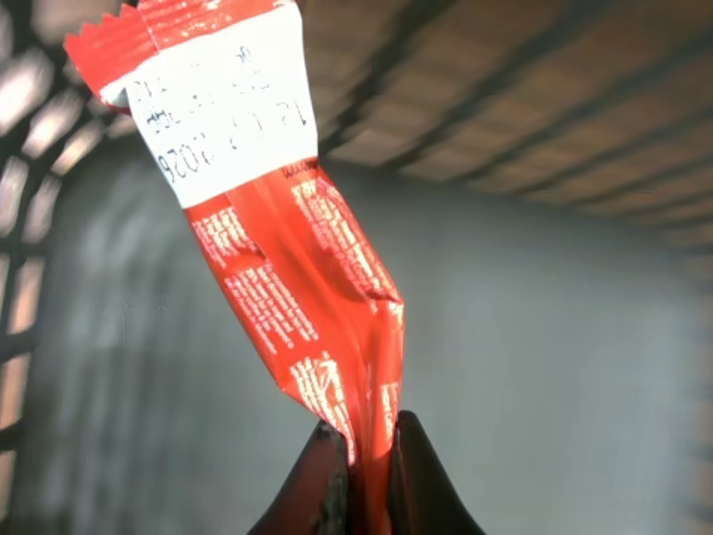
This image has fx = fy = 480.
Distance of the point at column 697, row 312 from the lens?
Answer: approx. 0.279 m
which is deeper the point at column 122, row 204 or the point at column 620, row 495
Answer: the point at column 620, row 495
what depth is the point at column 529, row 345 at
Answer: approx. 0.253 m
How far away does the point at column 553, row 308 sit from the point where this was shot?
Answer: approx. 0.257 m
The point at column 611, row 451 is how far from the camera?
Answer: approx. 0.264 m
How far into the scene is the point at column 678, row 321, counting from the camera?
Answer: approx. 0.278 m
